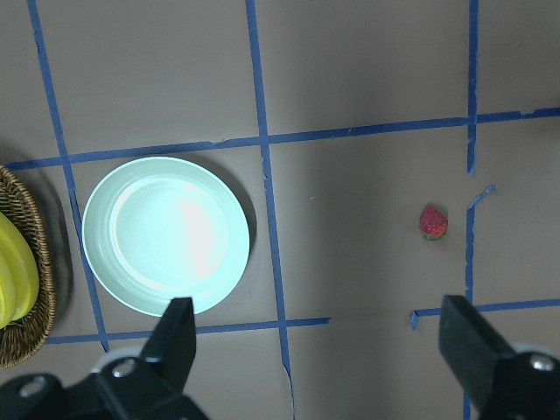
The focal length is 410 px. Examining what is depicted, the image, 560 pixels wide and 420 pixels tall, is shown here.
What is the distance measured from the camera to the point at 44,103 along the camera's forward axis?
1.543 ft

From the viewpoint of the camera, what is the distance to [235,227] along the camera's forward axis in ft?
1.589

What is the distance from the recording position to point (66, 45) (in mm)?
455

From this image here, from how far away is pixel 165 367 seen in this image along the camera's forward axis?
0.368 feet

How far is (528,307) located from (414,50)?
34.8cm

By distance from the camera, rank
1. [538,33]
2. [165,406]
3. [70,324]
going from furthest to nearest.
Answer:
[70,324] → [538,33] → [165,406]

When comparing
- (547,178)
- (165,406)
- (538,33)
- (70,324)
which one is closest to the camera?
(165,406)

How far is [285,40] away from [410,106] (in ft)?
0.518

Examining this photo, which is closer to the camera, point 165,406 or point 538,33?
point 165,406

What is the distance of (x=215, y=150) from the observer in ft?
1.571

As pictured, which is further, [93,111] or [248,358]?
[248,358]

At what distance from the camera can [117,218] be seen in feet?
1.613

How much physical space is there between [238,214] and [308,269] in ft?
0.370

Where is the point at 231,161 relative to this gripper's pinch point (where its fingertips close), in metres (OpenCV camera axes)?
(-0.077, -0.094, 0.322)

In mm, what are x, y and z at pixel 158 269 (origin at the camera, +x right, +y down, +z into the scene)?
(-158, 75, 506)

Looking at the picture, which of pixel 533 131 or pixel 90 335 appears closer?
pixel 533 131

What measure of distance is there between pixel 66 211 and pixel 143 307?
0.150 metres

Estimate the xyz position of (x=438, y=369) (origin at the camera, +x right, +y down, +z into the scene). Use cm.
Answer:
(20.0, 21.3, 53.9)

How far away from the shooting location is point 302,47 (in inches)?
17.76

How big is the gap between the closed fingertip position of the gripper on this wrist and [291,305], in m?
0.372

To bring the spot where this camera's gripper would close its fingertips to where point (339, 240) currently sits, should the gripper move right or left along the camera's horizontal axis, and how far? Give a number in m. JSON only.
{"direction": "right", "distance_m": 0.053}

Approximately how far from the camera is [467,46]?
17.63 inches

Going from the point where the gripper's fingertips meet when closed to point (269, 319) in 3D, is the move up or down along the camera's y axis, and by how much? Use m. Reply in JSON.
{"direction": "down", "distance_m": 0.105}

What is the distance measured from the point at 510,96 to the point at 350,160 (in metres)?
0.192

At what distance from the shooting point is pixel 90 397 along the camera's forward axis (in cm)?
9.5

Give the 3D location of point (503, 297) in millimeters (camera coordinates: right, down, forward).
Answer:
(273, 113, 515)

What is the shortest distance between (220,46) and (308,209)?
209 millimetres
